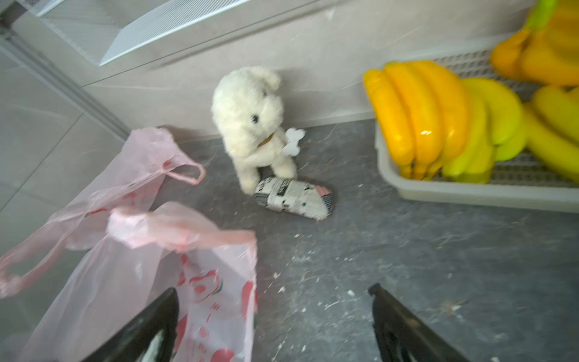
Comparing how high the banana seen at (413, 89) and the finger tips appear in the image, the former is higher.
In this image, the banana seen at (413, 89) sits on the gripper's right.
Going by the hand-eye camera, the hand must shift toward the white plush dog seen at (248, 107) up.
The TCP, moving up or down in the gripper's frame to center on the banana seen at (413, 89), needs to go 7 centimeters up.
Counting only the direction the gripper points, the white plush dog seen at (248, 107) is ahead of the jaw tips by 25 centimeters.
